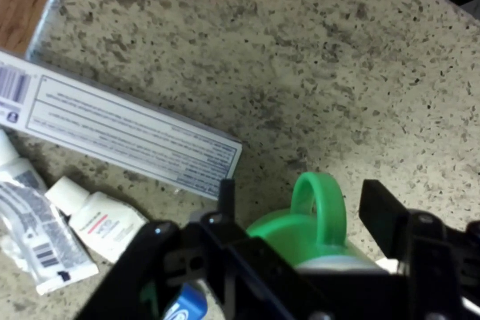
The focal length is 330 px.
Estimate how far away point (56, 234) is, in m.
0.196
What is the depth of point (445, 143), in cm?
21.8
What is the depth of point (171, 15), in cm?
18.8
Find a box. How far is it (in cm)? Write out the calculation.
Pixel: (42, 101)
Edges: (85, 153), (108, 87)
Apparent size = √((108 - 85)² + (153 - 87)²) = 70 px
Physical size ≈ 3.6 cm
Distance from the camera = focal length × physical size / apparent size = 330 × 3.6 / 70 = 17.0 cm
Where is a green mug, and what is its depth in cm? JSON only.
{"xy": [305, 237], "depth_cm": 15.1}
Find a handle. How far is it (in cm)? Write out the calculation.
Pixel: (317, 188)
Edges: (318, 173), (318, 243)
Apparent size = 243 - 173 = 70 px
Physical size ≈ 3.4 cm
Distance from the camera = focal length × physical size / apparent size = 330 × 3.4 / 70 = 16.0 cm
